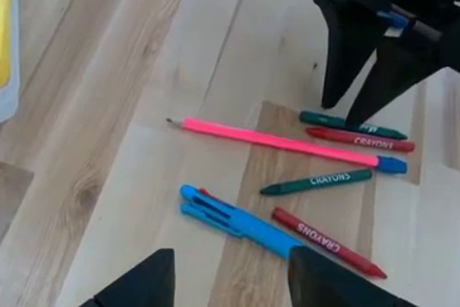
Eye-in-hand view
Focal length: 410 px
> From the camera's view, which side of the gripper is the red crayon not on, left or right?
left
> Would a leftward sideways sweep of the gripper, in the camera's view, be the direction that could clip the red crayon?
no
